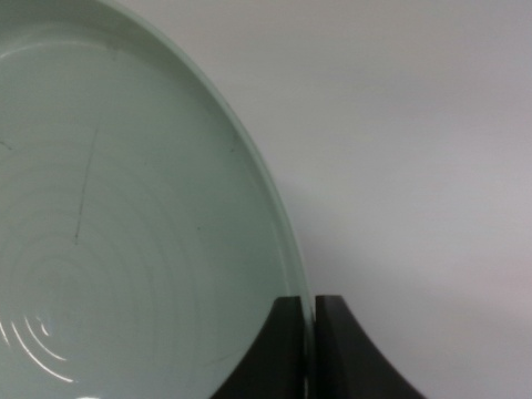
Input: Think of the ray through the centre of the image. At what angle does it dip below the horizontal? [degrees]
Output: 73
